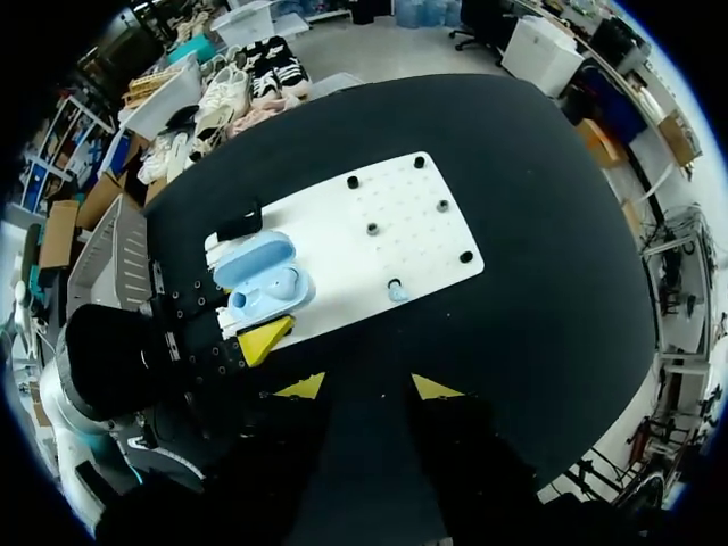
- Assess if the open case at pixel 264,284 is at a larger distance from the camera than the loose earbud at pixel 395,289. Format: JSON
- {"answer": false}
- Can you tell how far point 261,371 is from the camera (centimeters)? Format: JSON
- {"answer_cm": 23.7}
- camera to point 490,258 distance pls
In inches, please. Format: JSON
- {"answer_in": 9.6}
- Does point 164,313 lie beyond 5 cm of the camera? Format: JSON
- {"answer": true}
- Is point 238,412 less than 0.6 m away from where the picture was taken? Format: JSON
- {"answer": true}
